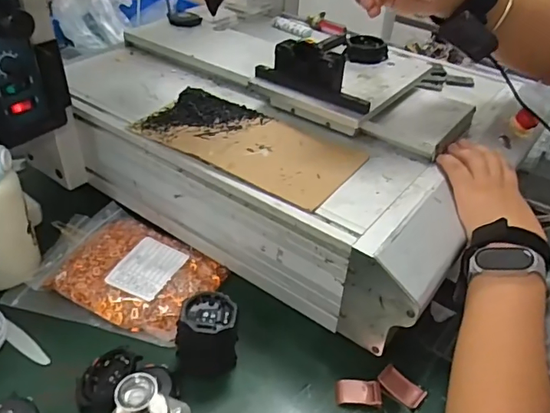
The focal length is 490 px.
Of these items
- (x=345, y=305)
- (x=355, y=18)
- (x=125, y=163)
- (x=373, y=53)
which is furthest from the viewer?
(x=355, y=18)

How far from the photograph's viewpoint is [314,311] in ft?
1.632

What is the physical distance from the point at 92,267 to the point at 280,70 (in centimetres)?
30.9

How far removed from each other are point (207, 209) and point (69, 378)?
0.211 meters

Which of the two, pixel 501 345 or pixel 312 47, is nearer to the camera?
pixel 501 345

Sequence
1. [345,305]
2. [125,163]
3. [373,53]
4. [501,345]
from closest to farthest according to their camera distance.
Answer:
[501,345]
[345,305]
[125,163]
[373,53]

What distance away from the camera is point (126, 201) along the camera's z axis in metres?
0.641

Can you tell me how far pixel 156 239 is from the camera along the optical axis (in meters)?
0.598

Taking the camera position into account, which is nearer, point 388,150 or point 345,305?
point 345,305

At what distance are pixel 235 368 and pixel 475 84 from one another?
19.92 inches

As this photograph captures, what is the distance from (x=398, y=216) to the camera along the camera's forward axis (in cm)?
45.3

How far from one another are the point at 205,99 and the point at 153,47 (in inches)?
7.79

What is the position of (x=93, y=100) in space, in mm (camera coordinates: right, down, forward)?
(-228, -133, 615)

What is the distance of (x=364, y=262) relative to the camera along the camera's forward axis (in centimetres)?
42.2

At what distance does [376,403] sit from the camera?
460 mm

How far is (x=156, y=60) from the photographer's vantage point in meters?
0.709

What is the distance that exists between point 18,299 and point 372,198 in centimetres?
40.1

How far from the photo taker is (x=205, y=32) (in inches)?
29.39

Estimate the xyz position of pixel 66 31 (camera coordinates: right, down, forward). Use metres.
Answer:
(-0.404, -0.339, 0.950)

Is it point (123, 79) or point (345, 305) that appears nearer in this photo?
point (345, 305)

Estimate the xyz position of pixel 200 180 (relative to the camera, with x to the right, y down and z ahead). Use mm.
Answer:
(-78, -28, 513)

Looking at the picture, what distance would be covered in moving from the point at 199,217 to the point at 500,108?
41.3 centimetres

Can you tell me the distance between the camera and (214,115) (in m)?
0.568
